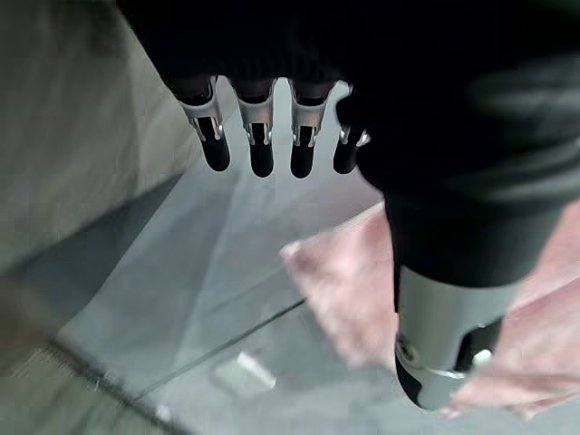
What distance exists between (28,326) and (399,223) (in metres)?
0.32

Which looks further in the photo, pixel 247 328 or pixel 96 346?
pixel 96 346

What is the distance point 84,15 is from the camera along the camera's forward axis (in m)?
0.07

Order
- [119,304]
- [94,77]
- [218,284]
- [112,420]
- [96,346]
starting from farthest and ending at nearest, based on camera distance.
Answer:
[112,420] → [96,346] → [119,304] → [218,284] → [94,77]

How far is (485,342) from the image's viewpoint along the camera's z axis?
87 mm

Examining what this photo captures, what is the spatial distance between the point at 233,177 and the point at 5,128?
20.3 cm

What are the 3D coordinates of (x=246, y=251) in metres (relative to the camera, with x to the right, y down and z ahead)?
(-0.058, 0.020, 0.323)

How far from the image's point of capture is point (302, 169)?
165 mm

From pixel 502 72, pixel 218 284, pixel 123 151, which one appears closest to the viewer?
pixel 502 72

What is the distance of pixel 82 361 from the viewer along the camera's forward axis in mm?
525

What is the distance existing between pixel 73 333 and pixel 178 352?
19.5cm

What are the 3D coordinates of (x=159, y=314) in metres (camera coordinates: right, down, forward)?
(-0.199, 0.117, 0.411)

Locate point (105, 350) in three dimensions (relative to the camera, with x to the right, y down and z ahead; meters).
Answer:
(-0.330, 0.200, 0.490)

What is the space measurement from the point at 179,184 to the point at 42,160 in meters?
0.20

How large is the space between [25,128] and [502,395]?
1.443ft

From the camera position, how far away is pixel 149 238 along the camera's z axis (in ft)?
1.12

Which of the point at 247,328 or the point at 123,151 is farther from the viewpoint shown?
the point at 247,328

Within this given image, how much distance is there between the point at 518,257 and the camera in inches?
2.60

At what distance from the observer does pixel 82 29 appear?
0.08 meters

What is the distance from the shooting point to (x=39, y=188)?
0.11 metres

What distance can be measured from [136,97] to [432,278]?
132mm

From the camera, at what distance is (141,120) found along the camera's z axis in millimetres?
137

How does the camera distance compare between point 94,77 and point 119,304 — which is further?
point 119,304
